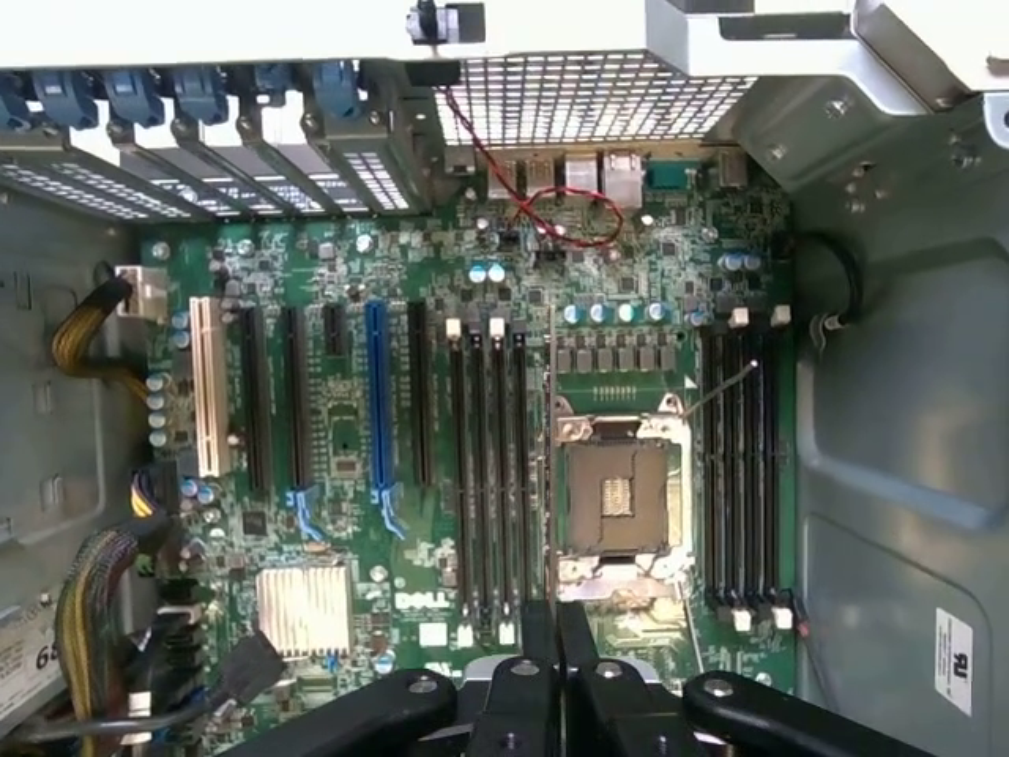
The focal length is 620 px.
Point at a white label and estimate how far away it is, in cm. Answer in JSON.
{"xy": [954, 637], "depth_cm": 20.4}
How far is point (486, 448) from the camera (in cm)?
30.8
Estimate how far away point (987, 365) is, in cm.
17.9
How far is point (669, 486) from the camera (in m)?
0.313
